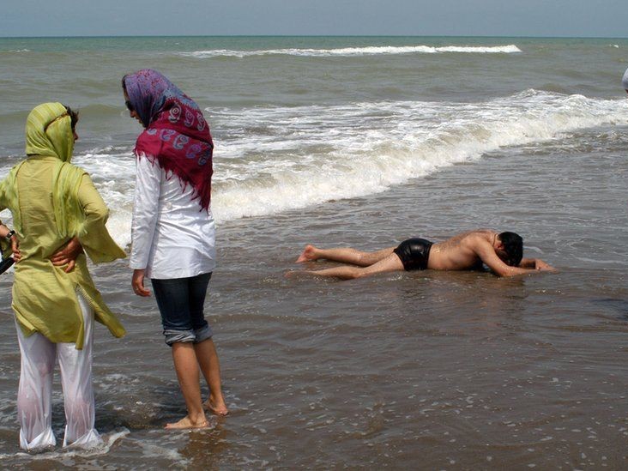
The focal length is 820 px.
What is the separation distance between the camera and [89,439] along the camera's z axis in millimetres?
3987

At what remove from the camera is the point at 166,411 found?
14.7 feet

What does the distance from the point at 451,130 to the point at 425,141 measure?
157 cm

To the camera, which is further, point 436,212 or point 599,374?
point 436,212

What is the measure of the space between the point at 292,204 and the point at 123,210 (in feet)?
7.04

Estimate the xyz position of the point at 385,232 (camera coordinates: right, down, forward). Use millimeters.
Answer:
(774, -37, 8783)

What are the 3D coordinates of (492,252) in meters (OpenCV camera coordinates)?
(1.53, 0.15, 6.93)

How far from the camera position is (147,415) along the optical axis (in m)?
4.42

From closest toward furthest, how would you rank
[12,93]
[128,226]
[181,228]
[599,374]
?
[181,228], [599,374], [128,226], [12,93]

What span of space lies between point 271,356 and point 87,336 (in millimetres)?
1543

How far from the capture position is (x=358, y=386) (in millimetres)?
4568

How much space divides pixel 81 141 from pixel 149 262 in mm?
11918

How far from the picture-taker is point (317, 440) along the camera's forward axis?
3951mm

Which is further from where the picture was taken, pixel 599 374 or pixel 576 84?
pixel 576 84

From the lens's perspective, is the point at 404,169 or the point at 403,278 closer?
the point at 403,278

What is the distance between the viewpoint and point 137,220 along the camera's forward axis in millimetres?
3811

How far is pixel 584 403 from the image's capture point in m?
4.22

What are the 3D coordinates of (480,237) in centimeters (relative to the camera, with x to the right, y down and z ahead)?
(146, 1, 706)

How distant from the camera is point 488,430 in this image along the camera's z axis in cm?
395

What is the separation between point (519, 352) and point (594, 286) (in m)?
1.78

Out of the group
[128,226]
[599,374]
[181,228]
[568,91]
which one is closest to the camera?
[181,228]

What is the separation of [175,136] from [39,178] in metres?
0.63

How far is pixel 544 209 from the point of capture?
30.9 ft
